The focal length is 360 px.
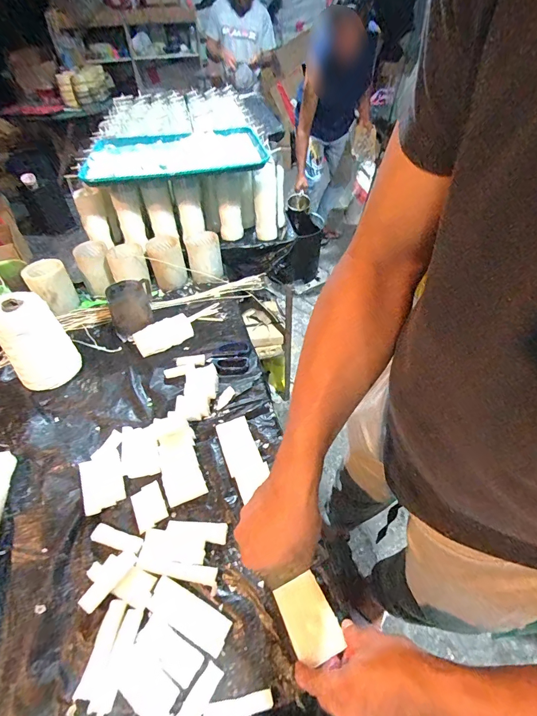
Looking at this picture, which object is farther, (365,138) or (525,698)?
(365,138)

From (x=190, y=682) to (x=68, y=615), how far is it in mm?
184

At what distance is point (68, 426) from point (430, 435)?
2.155 feet

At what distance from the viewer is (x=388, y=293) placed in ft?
1.125

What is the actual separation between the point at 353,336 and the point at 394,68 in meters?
2.550

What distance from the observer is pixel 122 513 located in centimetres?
56.6

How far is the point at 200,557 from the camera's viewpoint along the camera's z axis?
20.28 inches

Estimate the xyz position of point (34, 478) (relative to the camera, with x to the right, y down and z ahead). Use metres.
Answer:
(-0.403, 0.207, 0.613)

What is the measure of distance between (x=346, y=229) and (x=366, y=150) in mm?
702

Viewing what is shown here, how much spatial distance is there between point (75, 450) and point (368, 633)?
53.9cm

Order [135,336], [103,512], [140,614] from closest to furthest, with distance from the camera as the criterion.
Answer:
[140,614], [103,512], [135,336]

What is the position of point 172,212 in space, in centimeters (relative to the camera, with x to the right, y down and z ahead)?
(-27.1, -41.1, 100.6)

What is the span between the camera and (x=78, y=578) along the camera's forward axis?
50.3cm

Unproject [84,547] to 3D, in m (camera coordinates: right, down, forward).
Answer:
(-0.276, 0.284, 0.534)

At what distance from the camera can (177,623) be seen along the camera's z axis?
46.1 centimetres

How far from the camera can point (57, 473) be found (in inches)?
23.92

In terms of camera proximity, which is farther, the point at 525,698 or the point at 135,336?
the point at 135,336

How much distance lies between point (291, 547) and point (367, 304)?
245mm

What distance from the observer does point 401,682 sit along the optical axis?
332 millimetres

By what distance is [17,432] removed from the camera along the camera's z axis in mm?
660

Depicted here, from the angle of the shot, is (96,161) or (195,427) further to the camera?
(96,161)

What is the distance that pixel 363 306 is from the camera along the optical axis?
0.341 metres

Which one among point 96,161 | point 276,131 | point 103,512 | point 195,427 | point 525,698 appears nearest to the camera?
point 525,698
